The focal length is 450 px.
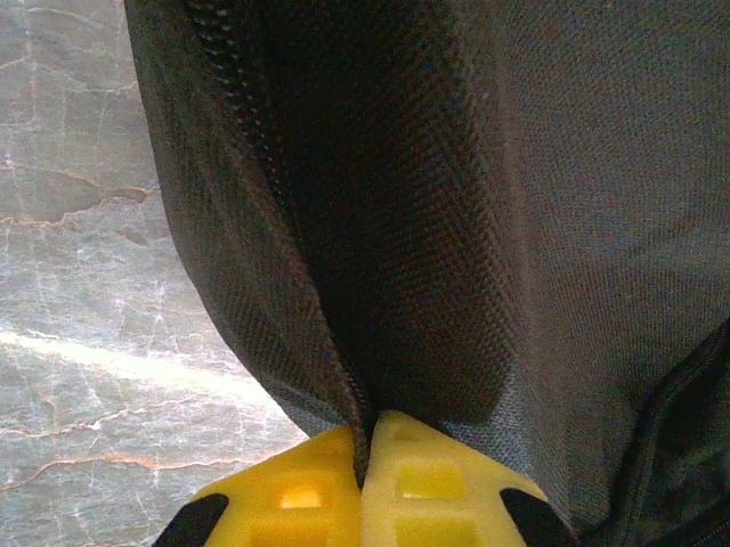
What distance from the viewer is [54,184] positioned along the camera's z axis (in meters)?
0.14

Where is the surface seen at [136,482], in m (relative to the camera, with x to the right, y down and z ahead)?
(-0.089, 0.083, 0.177)

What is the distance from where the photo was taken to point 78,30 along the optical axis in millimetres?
129

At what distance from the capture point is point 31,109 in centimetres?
13.1

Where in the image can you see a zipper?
[266, 155]

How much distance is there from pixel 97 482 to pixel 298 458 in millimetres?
140

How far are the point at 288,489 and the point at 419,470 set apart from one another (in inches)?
0.84

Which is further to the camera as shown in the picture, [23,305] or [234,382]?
[234,382]

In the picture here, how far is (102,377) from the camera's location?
16.1cm

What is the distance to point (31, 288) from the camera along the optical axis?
5.68 inches

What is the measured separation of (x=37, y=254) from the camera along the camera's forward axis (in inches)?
5.59

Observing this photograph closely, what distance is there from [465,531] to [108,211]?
0.14m

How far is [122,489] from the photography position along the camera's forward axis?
0.18 m

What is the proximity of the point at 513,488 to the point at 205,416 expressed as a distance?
0.14 m

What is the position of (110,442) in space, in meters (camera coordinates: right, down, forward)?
(-0.095, 0.064, 0.169)

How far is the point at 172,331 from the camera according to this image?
16.5 cm

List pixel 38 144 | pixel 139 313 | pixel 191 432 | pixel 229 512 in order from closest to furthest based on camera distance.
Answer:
pixel 229 512
pixel 38 144
pixel 139 313
pixel 191 432

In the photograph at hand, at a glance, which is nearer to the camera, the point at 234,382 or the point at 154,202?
the point at 154,202
